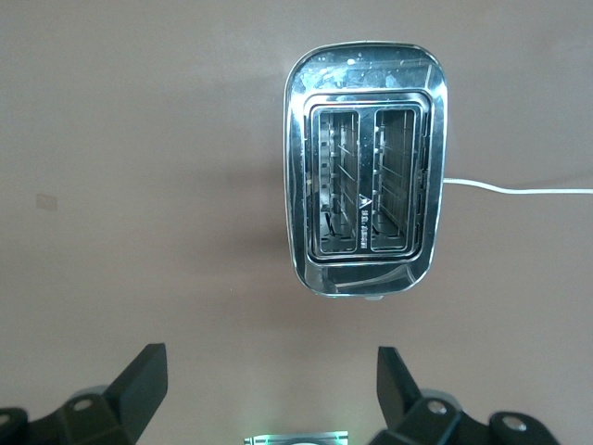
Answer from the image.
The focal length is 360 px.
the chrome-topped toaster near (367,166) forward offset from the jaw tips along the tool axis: 0.192m
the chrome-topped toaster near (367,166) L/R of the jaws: Right
